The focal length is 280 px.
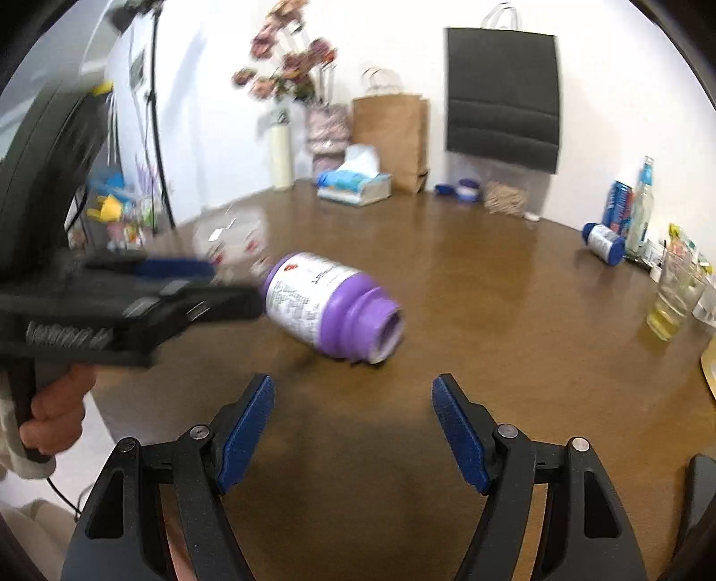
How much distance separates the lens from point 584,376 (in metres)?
0.18

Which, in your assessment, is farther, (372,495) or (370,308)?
(370,308)

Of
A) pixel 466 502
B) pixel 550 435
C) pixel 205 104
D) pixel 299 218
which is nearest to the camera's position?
pixel 466 502

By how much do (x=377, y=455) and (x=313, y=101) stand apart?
80.0 centimetres

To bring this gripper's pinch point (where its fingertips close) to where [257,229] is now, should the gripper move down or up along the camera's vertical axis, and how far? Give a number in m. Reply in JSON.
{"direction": "up", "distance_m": 0.097}

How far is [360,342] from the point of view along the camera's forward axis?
179 millimetres

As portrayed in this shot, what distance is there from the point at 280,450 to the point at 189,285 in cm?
11.3

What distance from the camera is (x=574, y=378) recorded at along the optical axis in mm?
177

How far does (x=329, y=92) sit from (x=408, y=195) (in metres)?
0.38

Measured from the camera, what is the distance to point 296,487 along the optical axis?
5.09 inches

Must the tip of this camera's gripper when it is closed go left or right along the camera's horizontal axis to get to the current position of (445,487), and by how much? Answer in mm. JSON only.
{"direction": "right", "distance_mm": 51}

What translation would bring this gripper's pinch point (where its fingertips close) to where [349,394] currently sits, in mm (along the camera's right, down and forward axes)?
(-4, 26, 55)

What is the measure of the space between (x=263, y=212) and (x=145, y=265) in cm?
42.6

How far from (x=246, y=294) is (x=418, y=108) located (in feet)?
2.21

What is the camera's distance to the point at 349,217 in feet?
1.57

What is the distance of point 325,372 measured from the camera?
7.90 inches

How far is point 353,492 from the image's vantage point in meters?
0.13

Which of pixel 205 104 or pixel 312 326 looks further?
pixel 205 104

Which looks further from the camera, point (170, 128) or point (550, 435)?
point (170, 128)

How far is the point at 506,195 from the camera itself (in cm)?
51.5

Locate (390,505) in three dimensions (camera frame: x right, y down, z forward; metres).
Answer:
(0.020, 0.110, 0.120)

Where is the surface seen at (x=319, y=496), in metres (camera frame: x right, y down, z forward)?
(-0.019, 0.107, 0.125)

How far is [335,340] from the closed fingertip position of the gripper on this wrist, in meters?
0.06

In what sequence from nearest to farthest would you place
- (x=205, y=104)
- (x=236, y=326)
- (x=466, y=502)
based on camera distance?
(x=466, y=502), (x=236, y=326), (x=205, y=104)

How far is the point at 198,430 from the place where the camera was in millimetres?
71

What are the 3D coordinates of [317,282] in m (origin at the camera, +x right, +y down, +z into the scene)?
(-0.025, -0.015, 0.185)

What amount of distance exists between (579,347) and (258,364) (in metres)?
0.30
